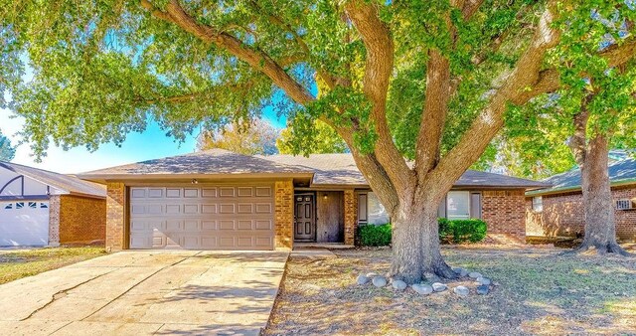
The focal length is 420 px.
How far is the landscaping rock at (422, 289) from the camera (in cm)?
636.5
